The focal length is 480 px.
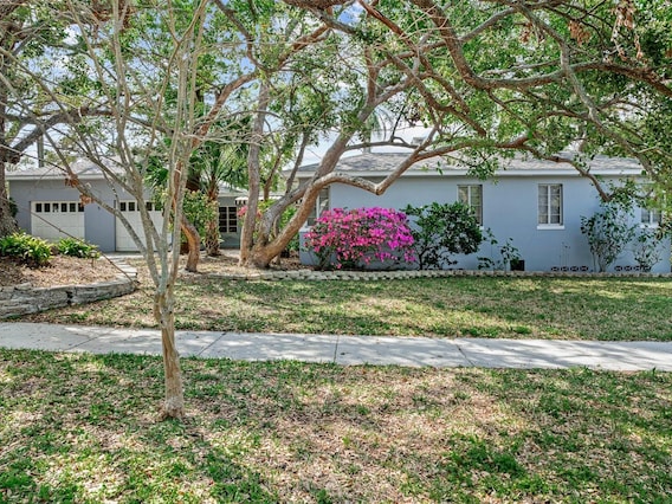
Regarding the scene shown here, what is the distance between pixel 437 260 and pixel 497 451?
38.4 ft

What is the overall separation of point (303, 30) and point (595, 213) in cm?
1131

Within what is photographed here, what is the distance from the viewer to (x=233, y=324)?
7396mm

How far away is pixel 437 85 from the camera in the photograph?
10.6 metres

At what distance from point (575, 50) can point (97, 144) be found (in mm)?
4923

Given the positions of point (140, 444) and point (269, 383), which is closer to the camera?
point (140, 444)

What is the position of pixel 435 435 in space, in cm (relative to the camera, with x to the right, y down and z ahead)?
(77, 142, 368)

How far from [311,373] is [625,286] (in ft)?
35.3

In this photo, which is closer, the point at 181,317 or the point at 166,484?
the point at 166,484

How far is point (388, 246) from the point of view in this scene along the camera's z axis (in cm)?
1457

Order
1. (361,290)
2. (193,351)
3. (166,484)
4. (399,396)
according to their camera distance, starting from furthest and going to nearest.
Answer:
(361,290), (193,351), (399,396), (166,484)

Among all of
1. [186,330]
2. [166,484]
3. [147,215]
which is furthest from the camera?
[186,330]

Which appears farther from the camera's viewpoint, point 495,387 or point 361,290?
point 361,290

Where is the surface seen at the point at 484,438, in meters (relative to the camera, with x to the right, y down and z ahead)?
(1.14, 1.43, 3.65)

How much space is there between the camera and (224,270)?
1391 cm

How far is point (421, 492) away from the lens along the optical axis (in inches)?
116

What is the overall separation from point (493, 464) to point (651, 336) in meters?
5.36

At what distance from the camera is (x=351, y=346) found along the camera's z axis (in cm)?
630

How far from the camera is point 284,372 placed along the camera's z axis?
16.7ft

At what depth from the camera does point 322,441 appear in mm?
3563

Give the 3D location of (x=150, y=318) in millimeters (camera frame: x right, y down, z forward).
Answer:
(-2955, 1067, 7678)

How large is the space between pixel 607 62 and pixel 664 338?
431 centimetres

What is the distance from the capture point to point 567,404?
14.2 feet
